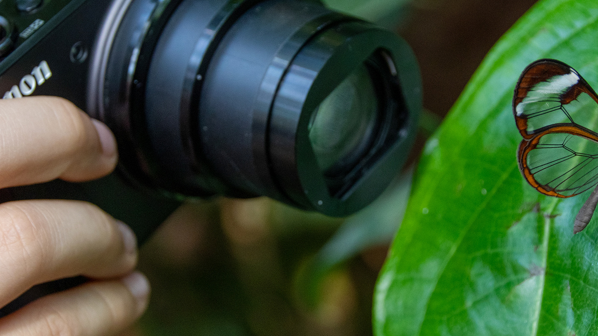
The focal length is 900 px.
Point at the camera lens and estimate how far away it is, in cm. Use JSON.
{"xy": [251, 83], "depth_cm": 18.7}
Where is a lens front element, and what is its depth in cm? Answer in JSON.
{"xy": [344, 123], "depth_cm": 21.0}
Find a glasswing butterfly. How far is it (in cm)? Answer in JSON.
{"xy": [570, 134], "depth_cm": 17.4}
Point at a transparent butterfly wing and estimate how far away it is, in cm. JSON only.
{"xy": [559, 101], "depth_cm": 17.1}
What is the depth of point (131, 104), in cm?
20.1
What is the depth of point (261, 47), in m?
0.189
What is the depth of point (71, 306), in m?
0.190
